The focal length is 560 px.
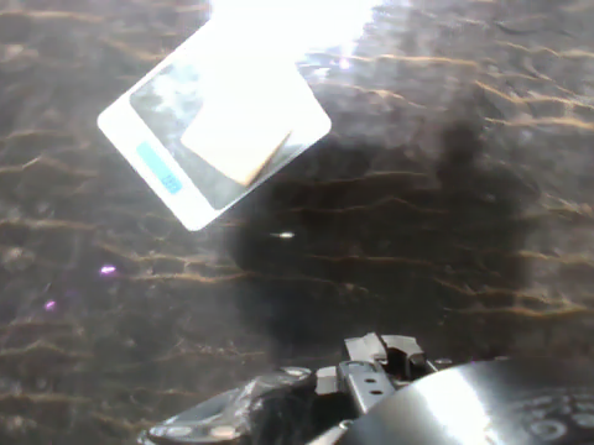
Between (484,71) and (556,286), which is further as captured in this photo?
(556,286)

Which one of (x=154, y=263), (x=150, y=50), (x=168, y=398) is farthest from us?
(x=168, y=398)

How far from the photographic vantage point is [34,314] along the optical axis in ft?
1.44

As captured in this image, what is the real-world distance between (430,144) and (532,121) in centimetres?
7.2

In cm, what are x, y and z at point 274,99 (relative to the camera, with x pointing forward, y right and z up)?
(38.6, -1.6, 8.5)

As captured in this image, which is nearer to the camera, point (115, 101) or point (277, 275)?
point (115, 101)

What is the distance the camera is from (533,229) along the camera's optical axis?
0.42 m

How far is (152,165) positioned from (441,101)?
20.8 centimetres

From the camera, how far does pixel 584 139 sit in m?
0.41

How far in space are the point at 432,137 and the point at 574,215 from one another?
12.3cm

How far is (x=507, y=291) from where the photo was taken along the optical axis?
1.432 feet

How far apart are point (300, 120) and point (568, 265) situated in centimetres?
23.2

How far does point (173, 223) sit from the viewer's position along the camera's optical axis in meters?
0.42

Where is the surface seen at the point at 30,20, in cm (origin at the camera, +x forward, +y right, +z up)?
(38.1, -18.2, 13.8)

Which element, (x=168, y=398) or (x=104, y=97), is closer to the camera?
(x=104, y=97)

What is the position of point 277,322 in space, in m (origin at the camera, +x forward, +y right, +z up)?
(0.440, -0.015, -0.079)

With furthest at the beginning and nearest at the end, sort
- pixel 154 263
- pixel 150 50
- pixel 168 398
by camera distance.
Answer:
pixel 168 398
pixel 154 263
pixel 150 50

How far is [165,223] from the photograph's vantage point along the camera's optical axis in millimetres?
419

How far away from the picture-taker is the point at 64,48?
0.39 m

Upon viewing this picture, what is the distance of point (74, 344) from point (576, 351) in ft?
1.31

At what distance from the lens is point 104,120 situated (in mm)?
392

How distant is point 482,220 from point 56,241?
0.32 meters

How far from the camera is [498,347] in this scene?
450 mm
